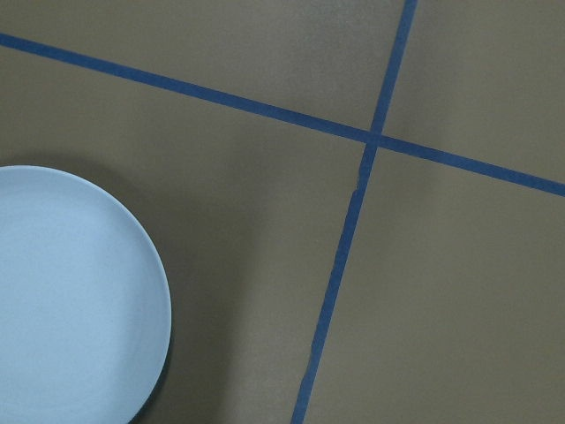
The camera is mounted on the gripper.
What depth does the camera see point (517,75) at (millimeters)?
Roughly 340 mm from the viewpoint.
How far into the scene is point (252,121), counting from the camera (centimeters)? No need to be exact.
The camera is 34 cm from point (252,121).
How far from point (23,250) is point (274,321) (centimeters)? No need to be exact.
Roughly 21 cm.
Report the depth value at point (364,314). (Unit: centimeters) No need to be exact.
I'd estimate 34 cm.
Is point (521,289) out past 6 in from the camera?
yes
